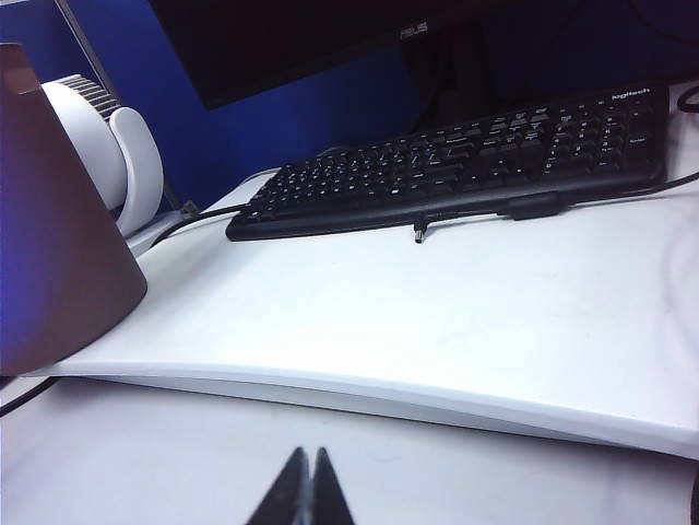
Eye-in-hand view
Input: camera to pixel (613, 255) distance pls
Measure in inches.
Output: Around 11.8 in.
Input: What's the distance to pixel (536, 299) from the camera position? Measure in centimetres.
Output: About 29.1 cm from the camera.
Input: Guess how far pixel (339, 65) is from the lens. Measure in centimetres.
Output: Approximately 51.0 cm.
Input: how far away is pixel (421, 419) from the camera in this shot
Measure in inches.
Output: About 11.9 in.
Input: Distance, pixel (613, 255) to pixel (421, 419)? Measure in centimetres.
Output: Best guess: 15.2 cm.
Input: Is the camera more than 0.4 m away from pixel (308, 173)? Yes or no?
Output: Yes.
